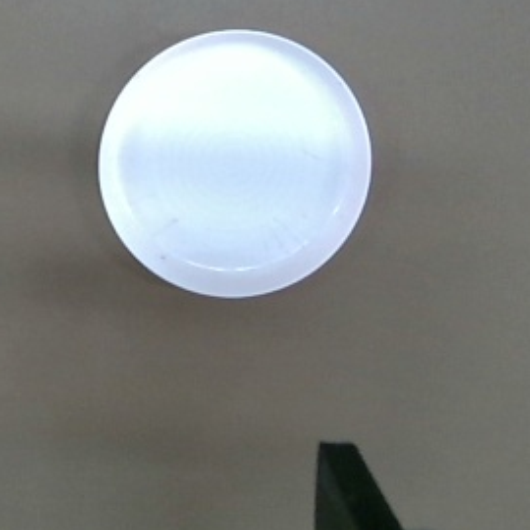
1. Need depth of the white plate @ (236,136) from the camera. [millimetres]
525 mm
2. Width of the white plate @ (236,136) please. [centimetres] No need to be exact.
19 cm
